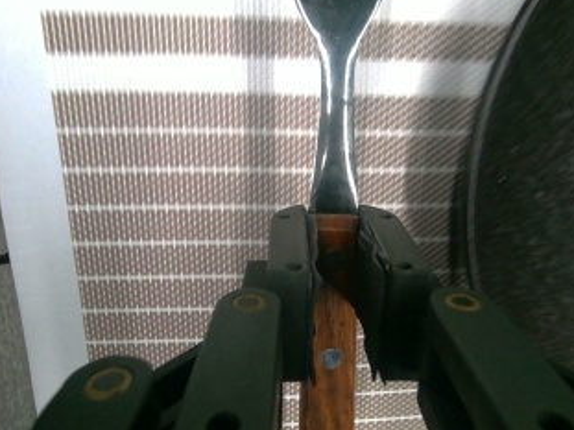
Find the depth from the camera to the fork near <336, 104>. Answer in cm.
9cm or so.

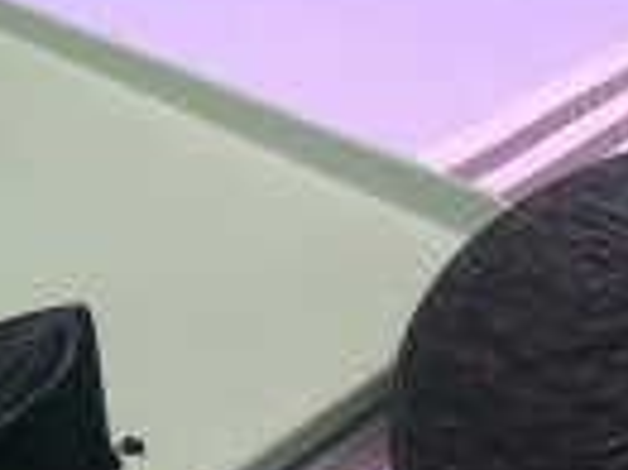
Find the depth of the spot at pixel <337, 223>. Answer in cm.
30cm or so.

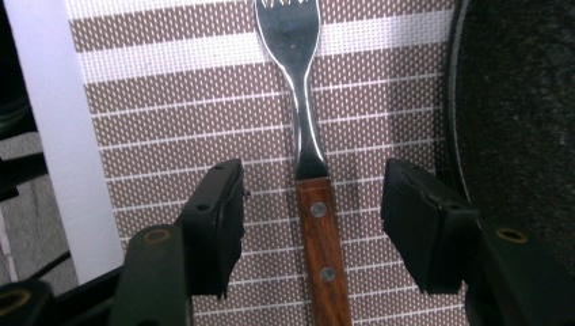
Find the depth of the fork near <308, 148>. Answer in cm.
11cm or so.

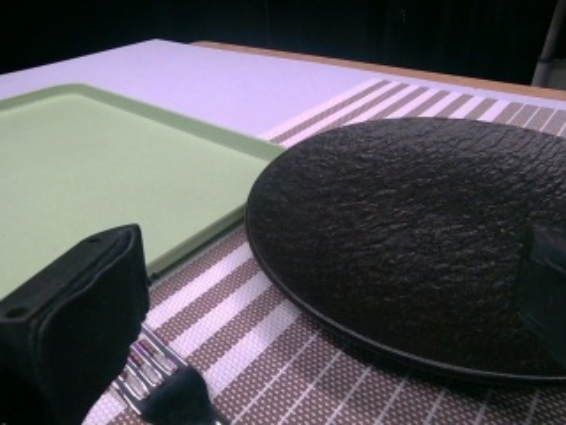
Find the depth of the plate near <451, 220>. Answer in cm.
20cm or so.

